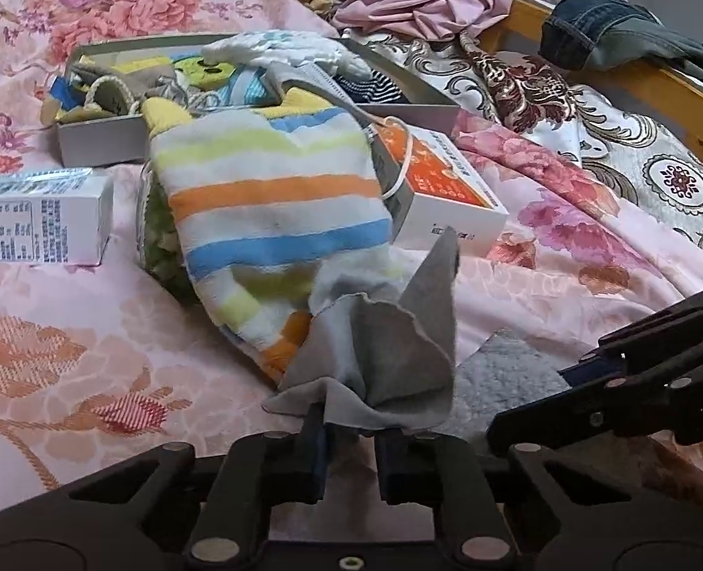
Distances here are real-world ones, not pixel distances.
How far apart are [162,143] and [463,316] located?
0.181 meters

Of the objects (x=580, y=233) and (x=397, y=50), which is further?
(x=397, y=50)

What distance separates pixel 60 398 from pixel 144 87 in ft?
0.820

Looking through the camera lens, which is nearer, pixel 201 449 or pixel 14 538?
pixel 14 538

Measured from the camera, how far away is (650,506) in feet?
0.196

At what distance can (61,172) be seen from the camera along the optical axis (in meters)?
0.209

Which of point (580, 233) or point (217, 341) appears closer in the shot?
point (217, 341)

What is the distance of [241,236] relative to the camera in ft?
0.550

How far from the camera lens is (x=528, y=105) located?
459 mm

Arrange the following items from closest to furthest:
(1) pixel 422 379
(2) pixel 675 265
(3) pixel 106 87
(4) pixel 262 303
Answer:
1. (1) pixel 422 379
2. (4) pixel 262 303
3. (3) pixel 106 87
4. (2) pixel 675 265

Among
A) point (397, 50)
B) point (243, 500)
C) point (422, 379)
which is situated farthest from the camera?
point (397, 50)

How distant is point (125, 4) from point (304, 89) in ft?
1.611

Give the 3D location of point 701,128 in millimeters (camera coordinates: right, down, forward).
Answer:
(428, -200, 421)

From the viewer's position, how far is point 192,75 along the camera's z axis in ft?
1.453

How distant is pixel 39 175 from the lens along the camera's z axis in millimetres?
201

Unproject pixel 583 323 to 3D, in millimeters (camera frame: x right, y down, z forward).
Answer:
(147, 23, 266)

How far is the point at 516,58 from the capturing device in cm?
53.1

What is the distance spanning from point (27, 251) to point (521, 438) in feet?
0.775

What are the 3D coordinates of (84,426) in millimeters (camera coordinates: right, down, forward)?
(-87, 45, 127)

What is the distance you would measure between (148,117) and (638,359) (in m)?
0.253

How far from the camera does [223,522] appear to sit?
64 millimetres

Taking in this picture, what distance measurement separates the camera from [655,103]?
0.461 m

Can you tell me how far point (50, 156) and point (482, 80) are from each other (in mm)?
462
